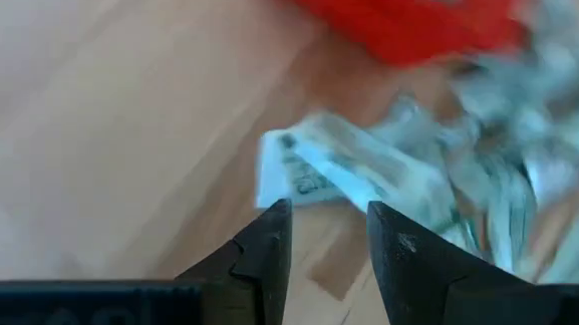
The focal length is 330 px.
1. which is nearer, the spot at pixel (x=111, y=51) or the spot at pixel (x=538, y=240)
spot at pixel (x=111, y=51)
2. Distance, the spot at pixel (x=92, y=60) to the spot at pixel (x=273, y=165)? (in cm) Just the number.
8.5
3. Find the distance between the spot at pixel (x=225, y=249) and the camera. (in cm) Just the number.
7.3
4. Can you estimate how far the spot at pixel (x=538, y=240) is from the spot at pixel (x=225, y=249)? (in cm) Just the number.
19.1
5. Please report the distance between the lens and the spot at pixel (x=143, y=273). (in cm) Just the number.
13.0
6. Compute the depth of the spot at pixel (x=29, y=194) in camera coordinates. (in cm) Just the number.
12.4
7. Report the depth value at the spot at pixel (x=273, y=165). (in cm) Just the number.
14.0
